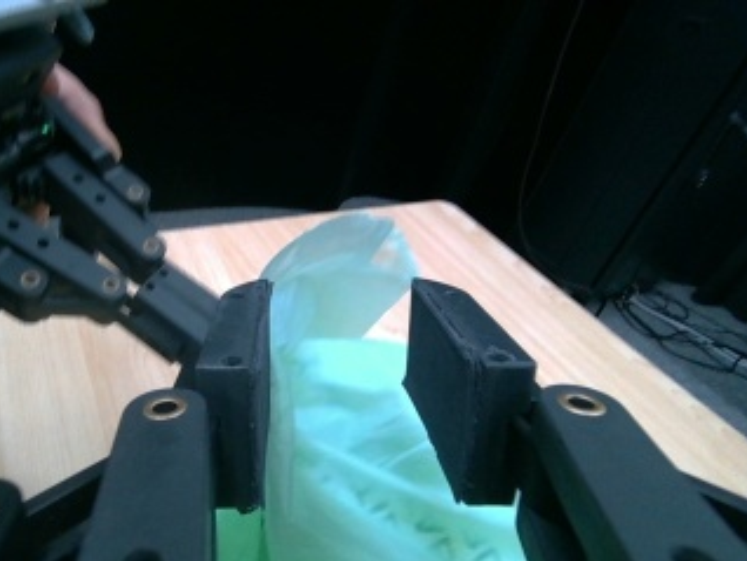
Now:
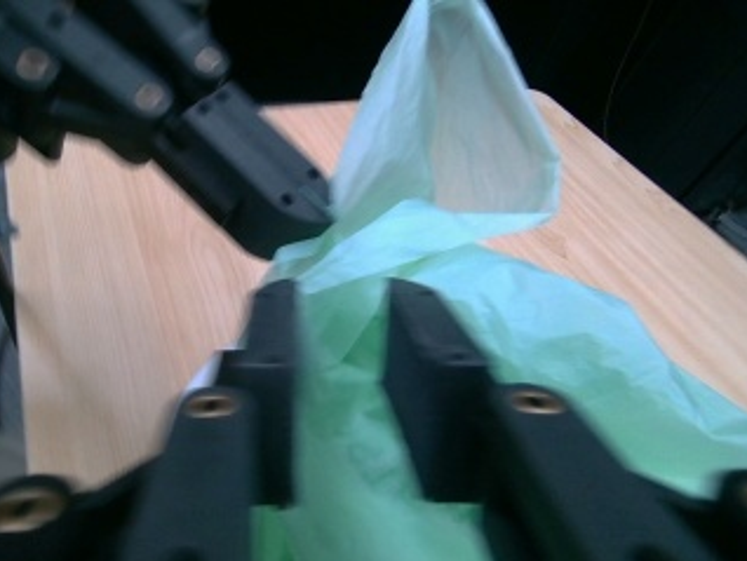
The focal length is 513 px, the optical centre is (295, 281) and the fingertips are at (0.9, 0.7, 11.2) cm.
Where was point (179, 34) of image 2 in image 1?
[130, 233]
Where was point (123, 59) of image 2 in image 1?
[90, 261]
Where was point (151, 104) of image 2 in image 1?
[113, 289]
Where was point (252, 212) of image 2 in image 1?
[190, 353]
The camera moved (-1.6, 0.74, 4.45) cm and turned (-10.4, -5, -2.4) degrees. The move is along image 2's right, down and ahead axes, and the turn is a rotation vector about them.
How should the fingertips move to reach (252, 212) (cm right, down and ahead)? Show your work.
Same point in image 1: (190, 353)
Lens distortion: small
With the camera's turn undone = (190, 353) rotated by (10.4, 5, 2.4) degrees = (236, 256)
Parallax in y = 256 - 212 = 44 px
Pixels from centre = 256 - 281 = -25 px
Depth = (focal length × move down - pixels from centre × move ahead) / parallax = (513 × 0.74 - (-25) × 4.45) / 44 = (379.62 - (-111.25)) / 44 = 490.87 / 44 = 11.2 cm
Right of the camera = (x - centre x) × depth / focal length = (252 - 295) × 11.2 / 513 = -0.9 cm
Down from the camera = (y - centre y) × depth / focal length = (212 - 281) × 11.2 / 513 = -1.5 cm
From the fingertips = (right, down, depth) - fingertips = (-0.9, -1.5, 11.2) - (0.9, 0.7, 11.2) = (-1.8, -2.2, 0.0) cm
Between the fingers? no
